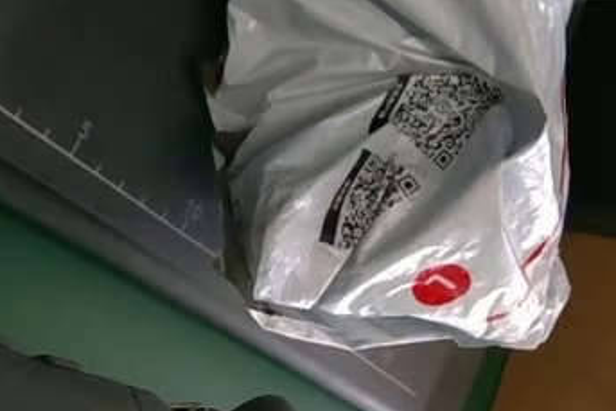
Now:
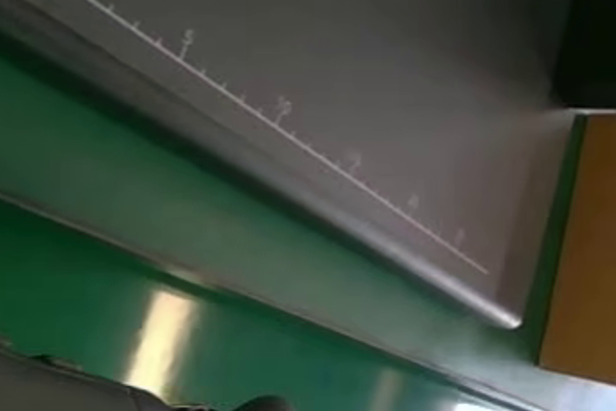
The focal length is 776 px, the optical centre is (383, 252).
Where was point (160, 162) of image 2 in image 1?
[42, 258]
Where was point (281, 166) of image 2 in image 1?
[182, 276]
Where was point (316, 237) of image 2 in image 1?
[225, 346]
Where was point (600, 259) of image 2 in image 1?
[544, 379]
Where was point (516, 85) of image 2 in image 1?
hidden
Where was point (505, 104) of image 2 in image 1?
hidden
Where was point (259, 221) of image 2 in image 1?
[157, 327]
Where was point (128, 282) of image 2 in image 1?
out of view
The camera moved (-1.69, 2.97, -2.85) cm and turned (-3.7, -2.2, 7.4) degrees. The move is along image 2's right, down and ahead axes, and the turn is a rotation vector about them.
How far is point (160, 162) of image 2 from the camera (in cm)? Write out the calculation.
In image 1: (42, 258)
Lens distortion: small
Corrected for the turn = (42, 258) rotated by (3.7, 2.2, -7.4) degrees = (77, 250)
Disparity in y = 250 − 162 = 88 px
Pixels from centre = 250 − 252 = -2 px
Depth = (focal length × move down − pixels from centre × move ahead) ÷ disparity = (776 × 2.97 − (-2) × (-2.85)) ÷ 88 = (2304.72 − 5.7) ÷ 88 = 2299.02 ÷ 88 = 26.1 cm
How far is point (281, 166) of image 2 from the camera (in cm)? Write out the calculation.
In image 1: (182, 276)
Lens distortion: small
Corrected for the turn = (182, 276) rotated by (3.7, 2.2, -7.4) degrees = (215, 250)
Disparity in y = 250 − 166 = 84 px
Pixels from centre = 250 − 252 = -2 px
Depth = (focal length × move down − pixels from centre × move ahead) ÷ disparity = (776 × 2.97 − (-2) × (-2.85)) ÷ 84 = (2304.72 − 5.7) ÷ 84 = 2299.02 ÷ 84 = 27.4 cm
